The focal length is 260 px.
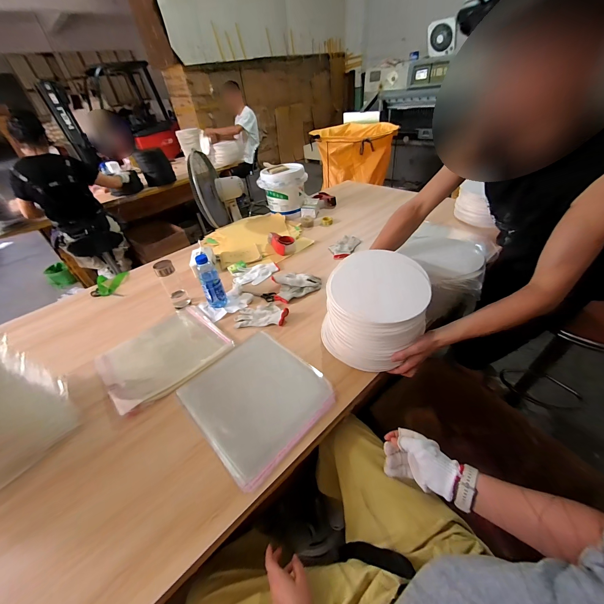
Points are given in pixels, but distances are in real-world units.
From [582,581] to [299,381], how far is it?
545mm

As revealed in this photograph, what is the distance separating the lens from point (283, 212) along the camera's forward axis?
4.899 ft

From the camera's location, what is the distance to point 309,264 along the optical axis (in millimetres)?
1124

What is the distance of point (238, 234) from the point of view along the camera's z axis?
4.340ft

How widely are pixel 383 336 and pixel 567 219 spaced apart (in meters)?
0.431

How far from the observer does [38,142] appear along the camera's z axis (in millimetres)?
1539

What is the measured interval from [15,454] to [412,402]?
1.372 metres

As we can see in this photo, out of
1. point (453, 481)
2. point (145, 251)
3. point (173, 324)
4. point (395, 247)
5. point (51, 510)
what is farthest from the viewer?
point (145, 251)

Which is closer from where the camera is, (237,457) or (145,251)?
(237,457)

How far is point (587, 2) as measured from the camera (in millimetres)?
539

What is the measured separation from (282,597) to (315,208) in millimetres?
1459

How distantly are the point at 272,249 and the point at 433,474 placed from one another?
1009mm

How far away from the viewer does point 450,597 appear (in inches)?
10.07

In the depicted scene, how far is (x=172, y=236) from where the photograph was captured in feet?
7.370

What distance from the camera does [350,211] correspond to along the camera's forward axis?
1.570 metres

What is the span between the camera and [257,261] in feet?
3.812

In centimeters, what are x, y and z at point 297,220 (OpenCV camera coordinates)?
(-2.4, -44.9, 144.4)

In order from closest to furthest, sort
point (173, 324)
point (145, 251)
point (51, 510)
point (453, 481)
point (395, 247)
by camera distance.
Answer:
point (453, 481) < point (51, 510) < point (395, 247) < point (173, 324) < point (145, 251)

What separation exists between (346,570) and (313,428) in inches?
9.35

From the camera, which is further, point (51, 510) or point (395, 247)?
point (395, 247)

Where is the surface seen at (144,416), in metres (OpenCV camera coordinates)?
(-0.401, 0.291, 0.666)

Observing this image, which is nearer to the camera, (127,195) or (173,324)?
(173,324)

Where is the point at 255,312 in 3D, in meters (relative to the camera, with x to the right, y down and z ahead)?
(-0.160, 0.035, 0.907)
